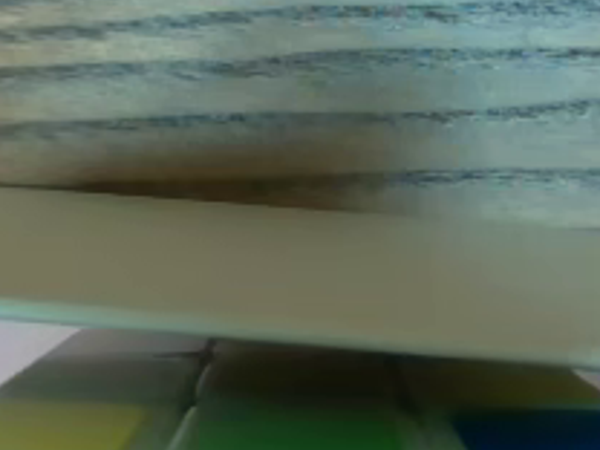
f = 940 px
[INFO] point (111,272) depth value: 3 inches.
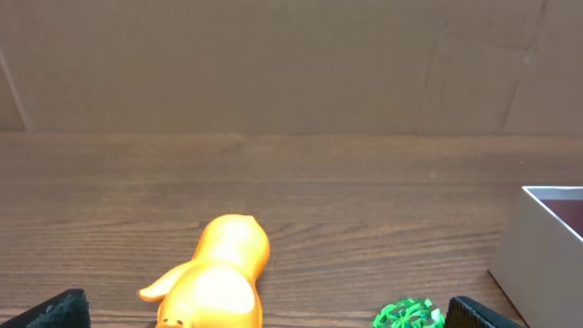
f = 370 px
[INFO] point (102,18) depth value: 20 inches.
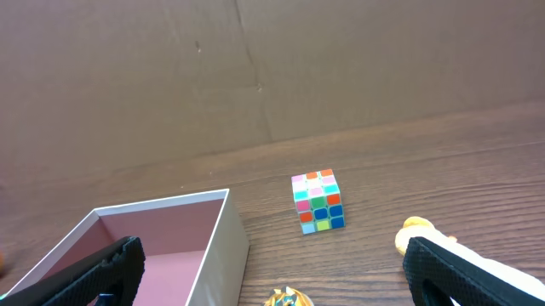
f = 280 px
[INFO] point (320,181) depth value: 14 inches.
